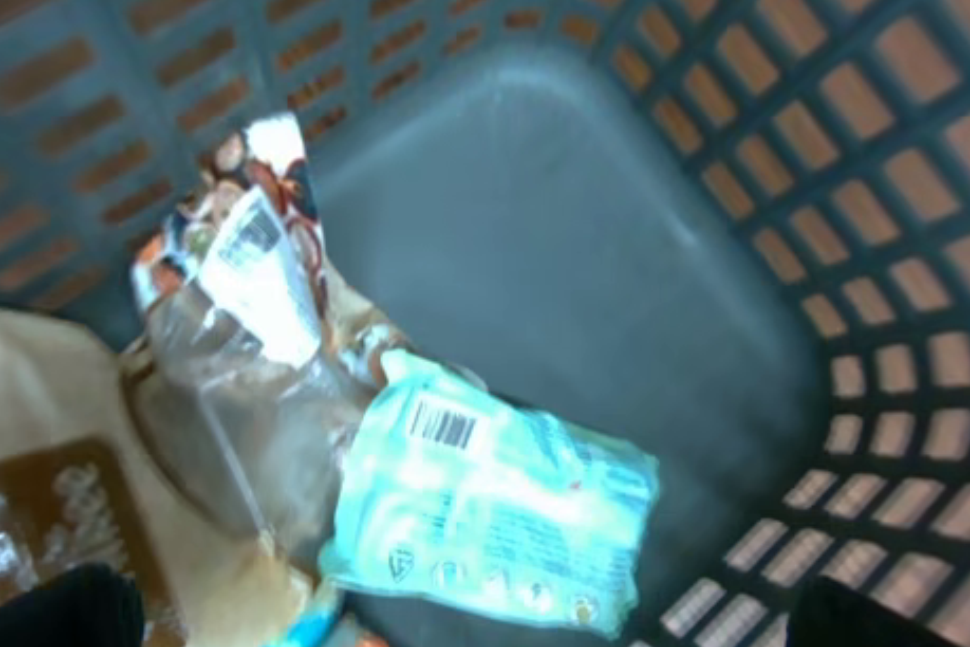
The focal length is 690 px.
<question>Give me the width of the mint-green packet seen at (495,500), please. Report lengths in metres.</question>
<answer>My estimate is 0.072 m.</answer>
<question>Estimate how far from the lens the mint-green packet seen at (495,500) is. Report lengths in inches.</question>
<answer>Looks like 9.5 in.</answer>
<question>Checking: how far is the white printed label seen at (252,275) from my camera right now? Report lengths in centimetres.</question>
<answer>It's 22.3 cm away.</answer>
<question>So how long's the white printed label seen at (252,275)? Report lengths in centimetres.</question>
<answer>5.1 cm or so.</answer>
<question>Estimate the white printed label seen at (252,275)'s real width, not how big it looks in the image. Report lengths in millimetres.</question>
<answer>Something like 29 mm.</answer>
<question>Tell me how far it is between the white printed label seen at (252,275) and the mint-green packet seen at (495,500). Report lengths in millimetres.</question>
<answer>It comes to 112 mm.</answer>
